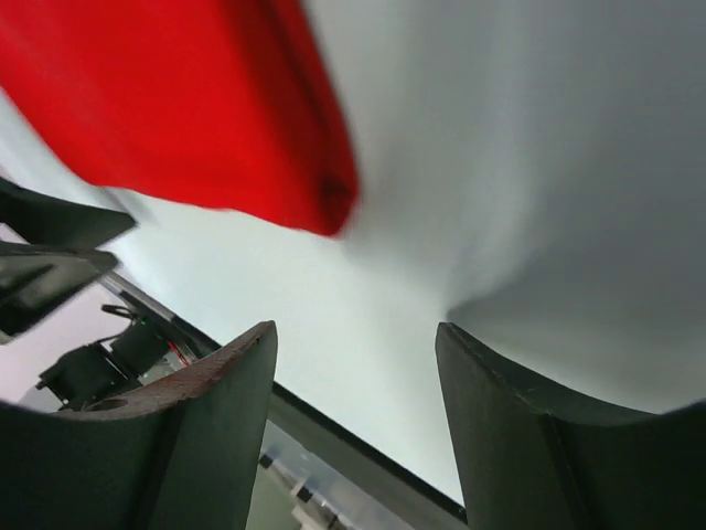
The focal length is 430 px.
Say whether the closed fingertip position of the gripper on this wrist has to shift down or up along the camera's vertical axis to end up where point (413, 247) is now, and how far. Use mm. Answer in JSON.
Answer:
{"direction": "up", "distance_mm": 23}

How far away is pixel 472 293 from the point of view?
0.14m

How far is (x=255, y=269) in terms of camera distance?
0.25 metres

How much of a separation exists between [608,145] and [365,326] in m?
0.14

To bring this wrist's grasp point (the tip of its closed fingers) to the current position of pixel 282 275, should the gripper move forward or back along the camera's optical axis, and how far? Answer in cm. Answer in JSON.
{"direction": "forward", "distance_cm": 8.1}

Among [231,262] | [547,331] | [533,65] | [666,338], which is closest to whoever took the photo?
[533,65]

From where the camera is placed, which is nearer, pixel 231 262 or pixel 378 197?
pixel 378 197

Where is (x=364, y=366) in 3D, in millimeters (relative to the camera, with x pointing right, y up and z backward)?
(4, -56, -246)

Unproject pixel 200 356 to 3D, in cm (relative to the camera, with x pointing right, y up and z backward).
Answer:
(-3.3, -1.8, -9.0)

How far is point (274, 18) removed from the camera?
10.5 cm

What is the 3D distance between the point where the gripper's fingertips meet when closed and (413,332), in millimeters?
42

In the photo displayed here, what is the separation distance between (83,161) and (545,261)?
0.30 m

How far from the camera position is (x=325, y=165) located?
0.13 meters

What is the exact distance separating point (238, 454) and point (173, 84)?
11.9 cm

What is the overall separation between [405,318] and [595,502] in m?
0.12

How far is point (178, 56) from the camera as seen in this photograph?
13.1 cm

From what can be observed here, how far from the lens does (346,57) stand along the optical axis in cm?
10.6

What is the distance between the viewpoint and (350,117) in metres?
0.12

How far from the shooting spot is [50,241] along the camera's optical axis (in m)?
0.33

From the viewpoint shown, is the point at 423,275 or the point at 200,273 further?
the point at 200,273

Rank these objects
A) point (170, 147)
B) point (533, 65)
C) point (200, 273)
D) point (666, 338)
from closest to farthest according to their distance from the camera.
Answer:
point (533, 65)
point (666, 338)
point (170, 147)
point (200, 273)

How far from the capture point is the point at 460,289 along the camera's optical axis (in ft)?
0.46

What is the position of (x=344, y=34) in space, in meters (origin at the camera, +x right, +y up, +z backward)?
(-0.003, 0.055, -0.102)

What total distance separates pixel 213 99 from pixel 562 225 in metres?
0.11

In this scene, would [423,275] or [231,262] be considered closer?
[423,275]

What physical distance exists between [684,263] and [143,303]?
2.041ft

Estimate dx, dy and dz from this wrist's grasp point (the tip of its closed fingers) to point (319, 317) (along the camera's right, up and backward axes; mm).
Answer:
(-20, -10, -89)
